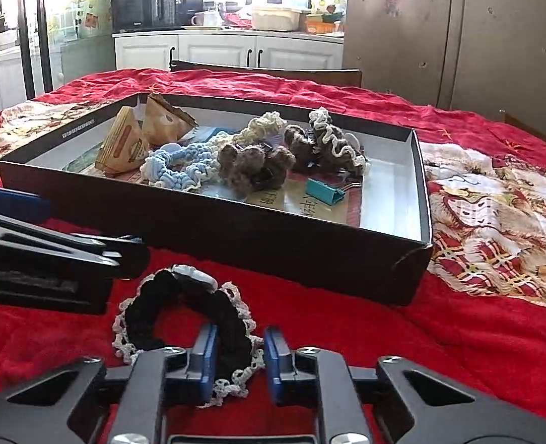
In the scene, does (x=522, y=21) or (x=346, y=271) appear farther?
(x=522, y=21)

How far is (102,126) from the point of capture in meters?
0.37

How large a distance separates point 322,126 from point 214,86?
1.168 ft

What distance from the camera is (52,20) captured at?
1589 mm

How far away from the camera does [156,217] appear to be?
0.704 feet

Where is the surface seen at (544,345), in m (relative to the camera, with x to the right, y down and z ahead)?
(0.160, 0.068, 0.167)

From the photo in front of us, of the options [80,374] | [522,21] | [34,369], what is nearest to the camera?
[80,374]

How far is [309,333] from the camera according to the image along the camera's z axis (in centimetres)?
17.6

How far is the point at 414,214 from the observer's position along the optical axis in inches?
9.60

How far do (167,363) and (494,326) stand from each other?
18.1 centimetres

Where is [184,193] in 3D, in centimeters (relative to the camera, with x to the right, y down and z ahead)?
(-4.8, -1.6, 20.1)

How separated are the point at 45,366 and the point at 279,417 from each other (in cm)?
10.8

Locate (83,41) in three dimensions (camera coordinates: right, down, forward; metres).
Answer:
(-1.115, -1.117, 1.878)

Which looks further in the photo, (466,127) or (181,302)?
(466,127)

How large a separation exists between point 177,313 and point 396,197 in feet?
0.67

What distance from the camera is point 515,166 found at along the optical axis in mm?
399

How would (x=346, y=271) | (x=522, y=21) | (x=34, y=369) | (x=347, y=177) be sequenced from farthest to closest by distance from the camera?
1. (x=522, y=21)
2. (x=347, y=177)
3. (x=346, y=271)
4. (x=34, y=369)

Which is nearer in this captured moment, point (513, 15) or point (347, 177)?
point (347, 177)

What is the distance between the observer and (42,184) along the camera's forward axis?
23.4 cm

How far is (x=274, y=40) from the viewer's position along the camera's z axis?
173.0 centimetres

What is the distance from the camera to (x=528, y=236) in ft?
0.89

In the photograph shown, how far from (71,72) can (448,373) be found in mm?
2338

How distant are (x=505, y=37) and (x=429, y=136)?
3.647ft
